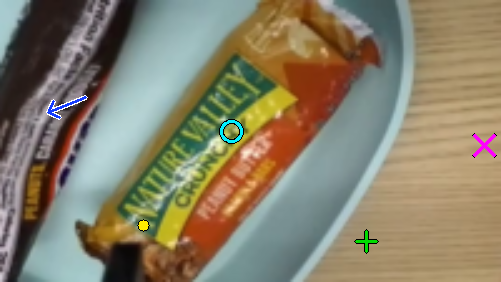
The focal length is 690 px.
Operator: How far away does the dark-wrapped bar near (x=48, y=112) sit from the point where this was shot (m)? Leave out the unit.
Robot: 0.21
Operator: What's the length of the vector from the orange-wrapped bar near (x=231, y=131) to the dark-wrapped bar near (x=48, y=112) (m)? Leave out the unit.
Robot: 0.06
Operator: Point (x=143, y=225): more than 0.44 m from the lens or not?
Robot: No
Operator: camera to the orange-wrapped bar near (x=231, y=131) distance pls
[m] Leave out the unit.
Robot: 0.22
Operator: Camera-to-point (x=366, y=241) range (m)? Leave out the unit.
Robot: 0.27
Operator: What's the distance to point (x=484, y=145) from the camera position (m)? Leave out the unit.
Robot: 0.26
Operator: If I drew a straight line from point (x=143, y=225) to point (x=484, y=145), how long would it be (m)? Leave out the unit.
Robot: 0.13
